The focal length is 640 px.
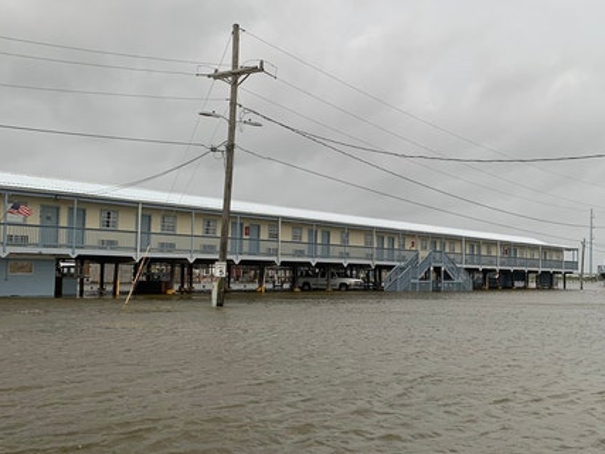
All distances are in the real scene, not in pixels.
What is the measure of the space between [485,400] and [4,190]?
25.8 metres

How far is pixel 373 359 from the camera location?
12463mm

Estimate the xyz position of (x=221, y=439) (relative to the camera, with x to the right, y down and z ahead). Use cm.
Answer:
(-83, 220, 671)

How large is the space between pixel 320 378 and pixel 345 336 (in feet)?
20.1

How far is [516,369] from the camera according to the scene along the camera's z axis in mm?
11562

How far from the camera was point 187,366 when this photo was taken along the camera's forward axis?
437 inches

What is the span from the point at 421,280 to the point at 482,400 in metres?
44.1

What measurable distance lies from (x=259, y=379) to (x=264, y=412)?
216cm

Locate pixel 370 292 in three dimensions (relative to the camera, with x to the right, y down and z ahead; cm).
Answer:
(512, 495, 4757)

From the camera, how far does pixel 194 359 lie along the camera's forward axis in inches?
470

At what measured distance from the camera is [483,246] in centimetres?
6717

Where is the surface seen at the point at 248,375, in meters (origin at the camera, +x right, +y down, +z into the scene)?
(-0.86, 2.39, 10.38)

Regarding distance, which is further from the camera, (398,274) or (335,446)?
(398,274)

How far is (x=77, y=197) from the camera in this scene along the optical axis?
3158cm

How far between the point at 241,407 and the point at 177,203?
29698 mm

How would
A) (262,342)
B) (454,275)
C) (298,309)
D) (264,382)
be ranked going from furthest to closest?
(454,275) > (298,309) > (262,342) > (264,382)

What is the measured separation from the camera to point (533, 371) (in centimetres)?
1142

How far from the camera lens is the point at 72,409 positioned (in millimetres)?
7833

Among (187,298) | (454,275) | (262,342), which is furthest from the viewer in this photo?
(454,275)

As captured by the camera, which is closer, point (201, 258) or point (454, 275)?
point (201, 258)

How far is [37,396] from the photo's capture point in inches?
334

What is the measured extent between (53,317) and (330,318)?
8.96 m

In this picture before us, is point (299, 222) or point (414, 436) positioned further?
point (299, 222)
